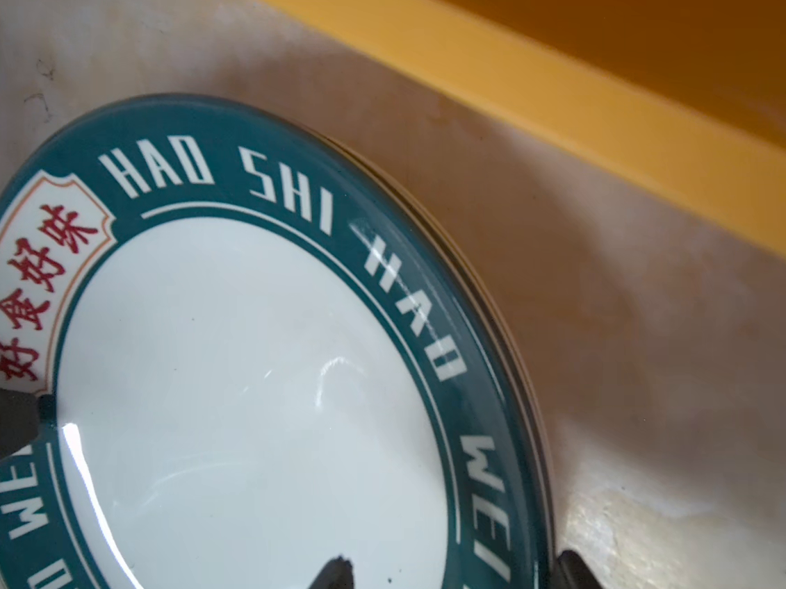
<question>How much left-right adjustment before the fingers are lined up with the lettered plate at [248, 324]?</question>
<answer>left 0.057 meters</answer>
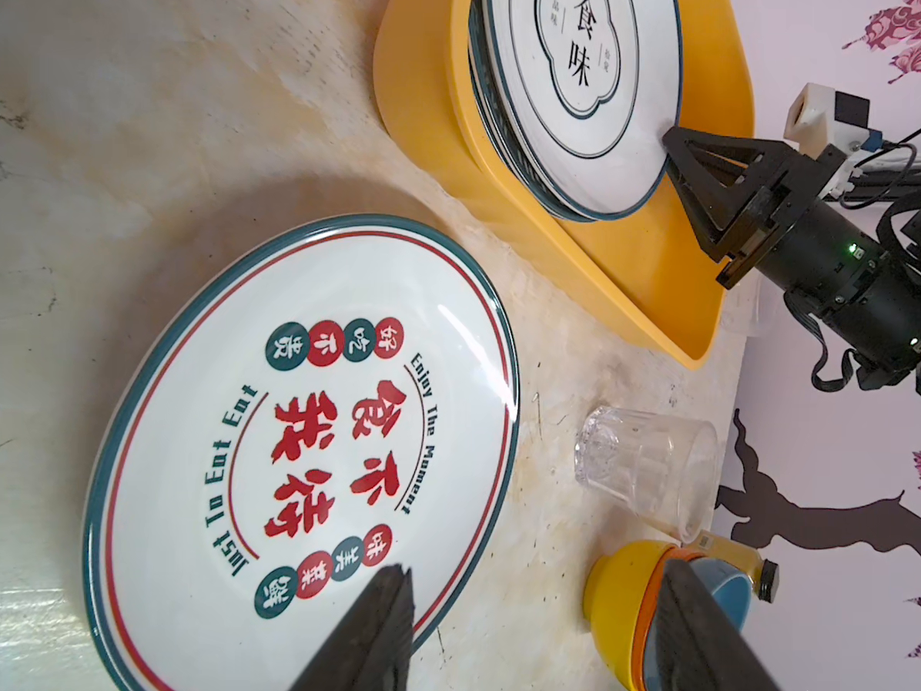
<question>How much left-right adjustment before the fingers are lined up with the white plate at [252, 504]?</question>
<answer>left 0.104 meters</answer>
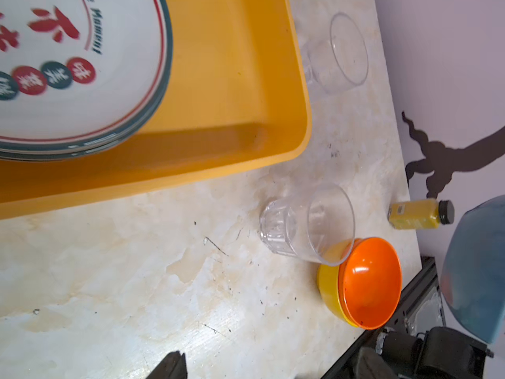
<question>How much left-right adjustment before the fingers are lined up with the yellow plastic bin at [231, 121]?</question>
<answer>left 0.039 meters</answer>
